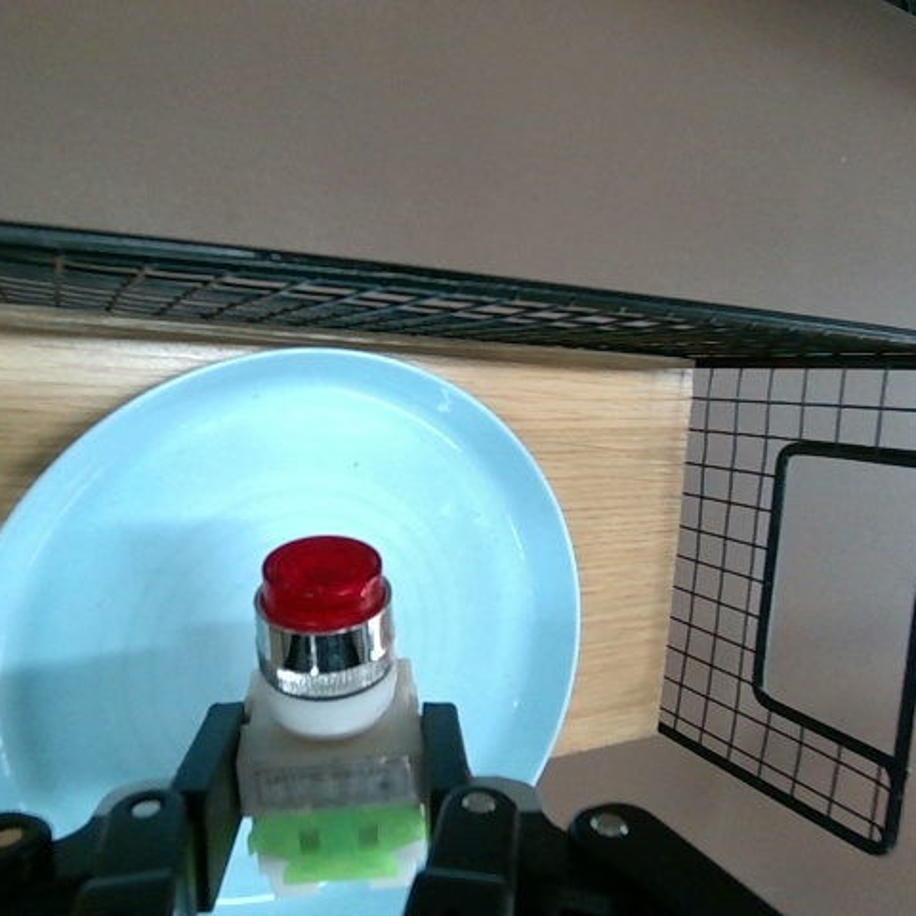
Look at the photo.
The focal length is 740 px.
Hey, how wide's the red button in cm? 2.3 cm
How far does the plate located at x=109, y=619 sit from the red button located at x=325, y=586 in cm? 9.8 cm
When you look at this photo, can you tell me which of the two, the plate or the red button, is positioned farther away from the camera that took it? The plate
